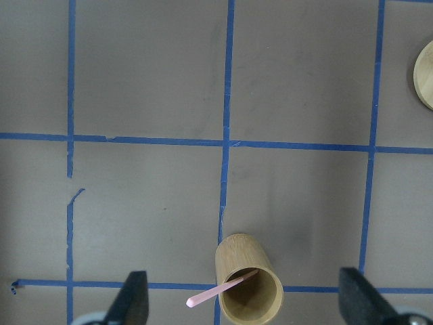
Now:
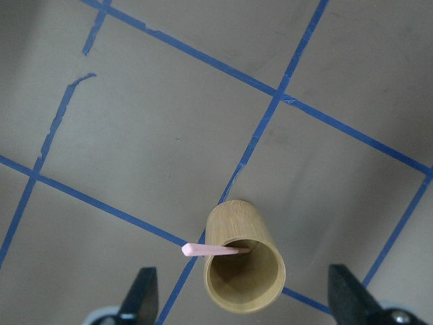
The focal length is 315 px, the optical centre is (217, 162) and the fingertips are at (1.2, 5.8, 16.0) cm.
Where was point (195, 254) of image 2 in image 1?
[198, 302]
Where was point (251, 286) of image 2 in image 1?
[264, 300]
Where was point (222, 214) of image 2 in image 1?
[221, 253]
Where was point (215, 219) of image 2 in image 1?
[218, 259]
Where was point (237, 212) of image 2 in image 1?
[231, 247]
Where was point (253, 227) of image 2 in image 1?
[244, 257]
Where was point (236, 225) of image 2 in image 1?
[231, 261]
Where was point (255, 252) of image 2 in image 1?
[259, 271]
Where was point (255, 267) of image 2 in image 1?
[263, 283]
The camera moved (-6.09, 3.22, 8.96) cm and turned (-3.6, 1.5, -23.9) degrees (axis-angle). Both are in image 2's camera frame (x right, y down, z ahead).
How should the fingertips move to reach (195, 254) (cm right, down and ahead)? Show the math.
Match in image 1: (198, 302)
Lens distortion: small
With the camera's turn undone = (198, 302) rotated by (3.6, -1.5, 23.9) degrees = (140, 259)
Parallax in x = 140 - 195 = -55 px
Pixels from centre = 140 - 217 = -77 px
Depth = (focal length * move right - pixels from centre * move ahead) / parallax = (315 * (-6.09) - (-77) * 8.96) / (-55) = (-1918.35 - (-689.92)) / (-55) = -1228.43 / (-55) = 22.3 cm
Right of the camera = (x - centre x) * depth / focal length = (195 - 217) * 22.3 / 315 = -1.6 cm
Down from the camera = (y - centre y) * depth / focal length = (254 - 162) * 22.3 / 315 = 6.5 cm
From the fingertips = (right, down, depth) - fingertips = (-1.6, 6.5, 22.3) - (1.2, 5.8, 16.0) = (-2.8, 0.7, 6.3) cm
Would closing now pinch that exact spot? no
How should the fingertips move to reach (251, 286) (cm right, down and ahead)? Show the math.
Match in image 1: (264, 300)
Lens distortion: small
With the camera's turn undone = (264, 300) rotated by (3.6, -1.5, 23.9) degrees = (201, 283)
Parallax in x = 201 - 251 = -50 px
Pixels from centre = 201 - 217 = -16 px
Depth = (focal length * move right - pixels from centre * move ahead) / parallax = (315 * (-6.09) - (-16) * 8.96) / (-50) = (-1918.35 - (-143.36)) / (-50) = -1774.99 / (-50) = 35.5 cm
Right of the camera = (x - centre x) * depth / focal length = (251 - 217) * 35.5 / 315 = 3.8 cm
Down from the camera = (y - centre y) * depth / focal length = (286 - 162) * 35.5 / 315 = 14.0 cm
From the fingertips = (right, down, depth) - fingertips = (3.8, 14.0, 35.5) - (1.2, 5.8, 16.0) = (2.6, 8.2, 19.5) cm
Would closing now pinch that exact spot? no
